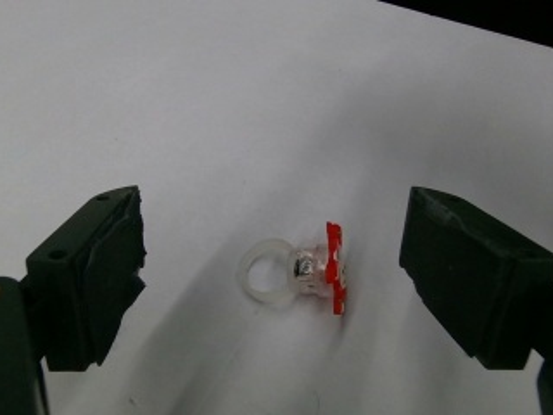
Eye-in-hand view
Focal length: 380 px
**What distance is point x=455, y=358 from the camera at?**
122 millimeters

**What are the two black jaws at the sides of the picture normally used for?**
They are used to grasp and hold objects.

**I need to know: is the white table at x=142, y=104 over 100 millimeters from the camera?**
Yep

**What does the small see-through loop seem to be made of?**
Clear plastic or rubber

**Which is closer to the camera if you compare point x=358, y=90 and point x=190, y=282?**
Point x=190, y=282

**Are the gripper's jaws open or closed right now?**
Open

